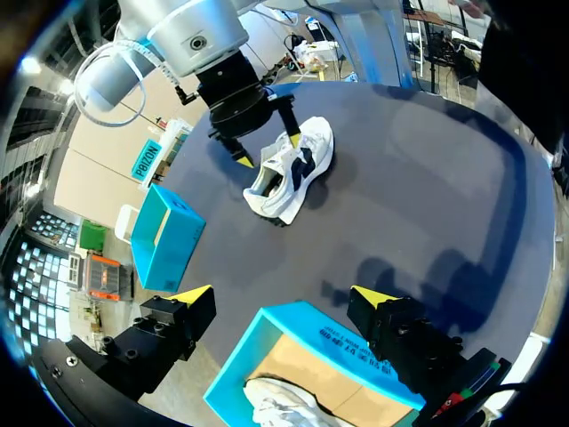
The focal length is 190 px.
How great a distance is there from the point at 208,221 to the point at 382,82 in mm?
979

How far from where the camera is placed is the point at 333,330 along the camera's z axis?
267 mm

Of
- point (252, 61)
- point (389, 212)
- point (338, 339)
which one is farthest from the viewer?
point (252, 61)

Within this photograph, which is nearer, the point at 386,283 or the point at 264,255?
the point at 386,283

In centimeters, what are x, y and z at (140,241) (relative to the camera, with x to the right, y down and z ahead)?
(-69.2, 11.5, 71.3)

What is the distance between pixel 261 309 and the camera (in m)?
0.243

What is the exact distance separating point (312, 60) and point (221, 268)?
2470 millimetres

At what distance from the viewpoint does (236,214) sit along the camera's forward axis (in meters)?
0.530

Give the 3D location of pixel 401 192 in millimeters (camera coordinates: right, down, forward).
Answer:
(238, -51, 323)

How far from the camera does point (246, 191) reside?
1.215ft

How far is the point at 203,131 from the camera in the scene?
885 mm

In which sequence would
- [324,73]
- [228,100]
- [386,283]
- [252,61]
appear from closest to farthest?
[228,100] → [386,283] → [324,73] → [252,61]

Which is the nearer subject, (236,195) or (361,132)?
(361,132)

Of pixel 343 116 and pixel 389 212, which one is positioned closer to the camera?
pixel 389 212

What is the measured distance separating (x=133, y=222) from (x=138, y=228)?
1.633 metres

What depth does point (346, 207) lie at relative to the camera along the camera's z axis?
1.234 feet

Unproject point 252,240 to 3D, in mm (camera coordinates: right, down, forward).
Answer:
(-77, 58, 473)

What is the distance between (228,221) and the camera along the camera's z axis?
539mm

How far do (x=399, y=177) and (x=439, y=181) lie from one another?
94mm

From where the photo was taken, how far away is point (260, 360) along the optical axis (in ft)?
1.108

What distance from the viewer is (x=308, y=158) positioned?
15.46 inches

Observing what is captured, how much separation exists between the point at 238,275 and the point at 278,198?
0.757ft

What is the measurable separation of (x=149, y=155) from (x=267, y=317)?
1.881m
